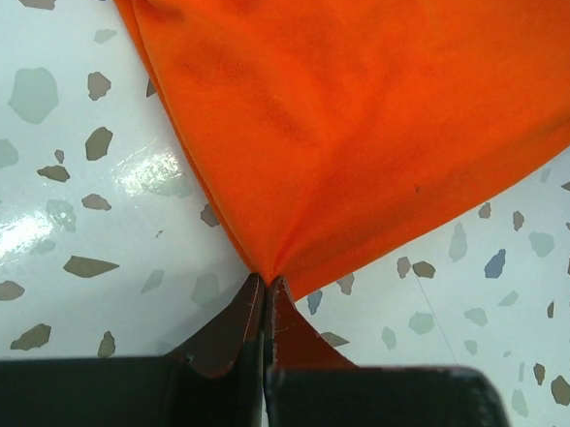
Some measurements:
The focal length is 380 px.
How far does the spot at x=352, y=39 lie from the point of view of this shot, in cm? Around 16.7 cm.
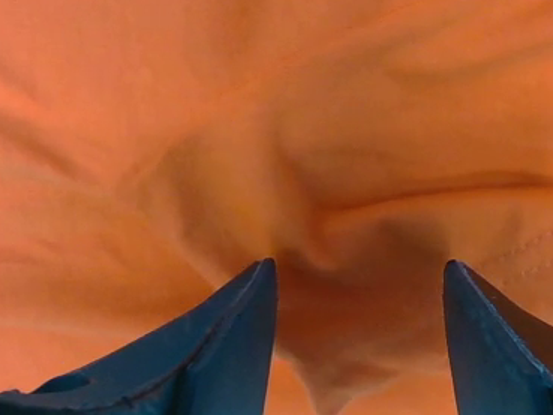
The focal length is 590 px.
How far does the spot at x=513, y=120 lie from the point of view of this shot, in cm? Around 14.3 cm.
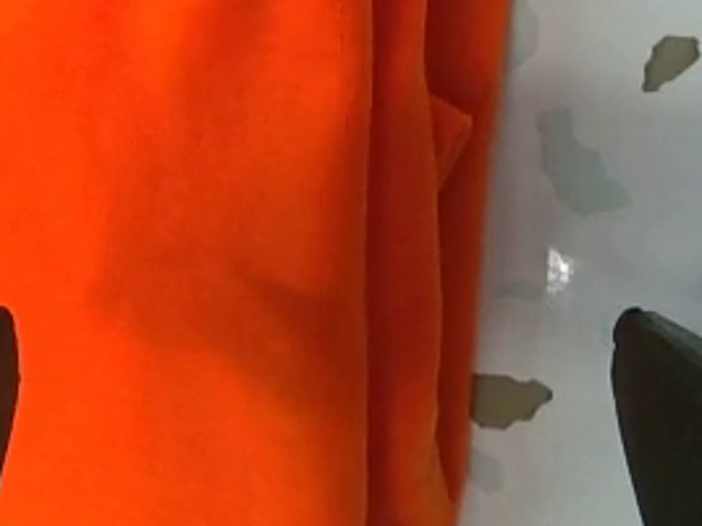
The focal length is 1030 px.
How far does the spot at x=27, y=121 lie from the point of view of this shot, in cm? Around 16.6 cm.
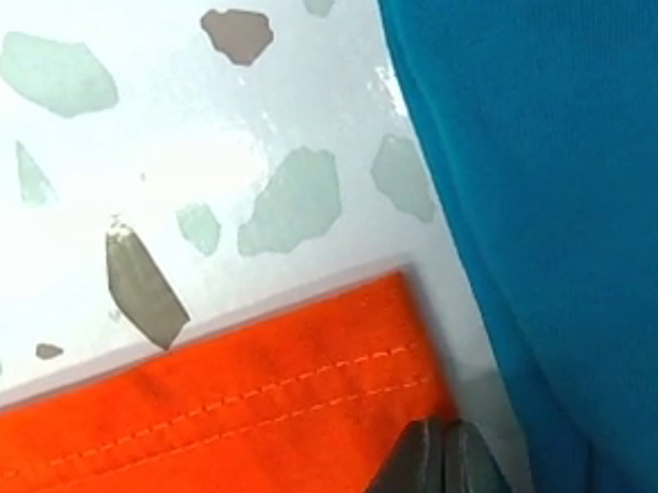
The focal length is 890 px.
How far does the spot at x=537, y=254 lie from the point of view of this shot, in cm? Around 13.2 cm.
